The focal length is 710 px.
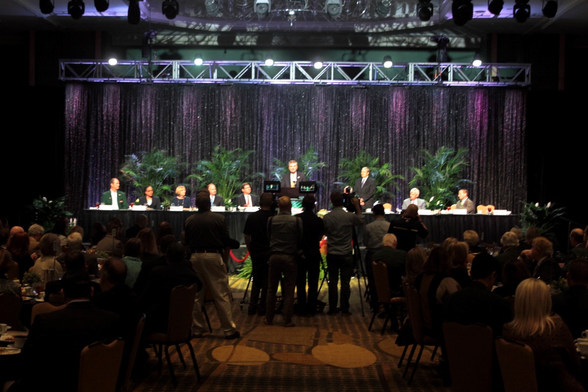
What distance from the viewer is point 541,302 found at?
12.5ft

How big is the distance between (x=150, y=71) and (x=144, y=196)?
8.83 ft

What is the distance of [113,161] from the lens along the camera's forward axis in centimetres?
1630

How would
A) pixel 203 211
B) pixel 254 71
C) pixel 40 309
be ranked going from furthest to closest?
pixel 254 71
pixel 203 211
pixel 40 309

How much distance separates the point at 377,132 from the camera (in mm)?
16285

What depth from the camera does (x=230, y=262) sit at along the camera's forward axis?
497 inches

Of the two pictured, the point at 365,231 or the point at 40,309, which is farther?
the point at 365,231

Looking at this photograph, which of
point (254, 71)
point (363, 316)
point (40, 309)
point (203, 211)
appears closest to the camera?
point (40, 309)

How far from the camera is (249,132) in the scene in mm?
16422

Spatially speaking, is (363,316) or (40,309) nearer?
(40,309)

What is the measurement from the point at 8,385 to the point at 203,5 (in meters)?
13.3

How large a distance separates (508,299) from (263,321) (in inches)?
164

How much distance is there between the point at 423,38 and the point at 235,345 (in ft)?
37.5

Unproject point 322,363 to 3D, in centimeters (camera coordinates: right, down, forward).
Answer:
(27, 156, 663)

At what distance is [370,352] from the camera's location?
706cm

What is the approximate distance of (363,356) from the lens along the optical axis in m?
6.90

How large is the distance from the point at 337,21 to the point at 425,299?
11.6 metres

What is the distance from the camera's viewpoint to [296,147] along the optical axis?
16.4 m

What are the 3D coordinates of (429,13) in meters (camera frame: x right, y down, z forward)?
(2.24, -3.03, 11.75)

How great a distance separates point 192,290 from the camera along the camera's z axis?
222 inches

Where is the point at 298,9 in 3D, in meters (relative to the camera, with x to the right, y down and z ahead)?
(0.09, -3.63, 13.85)

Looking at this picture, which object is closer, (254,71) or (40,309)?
(40,309)

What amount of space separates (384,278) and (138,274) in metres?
2.60
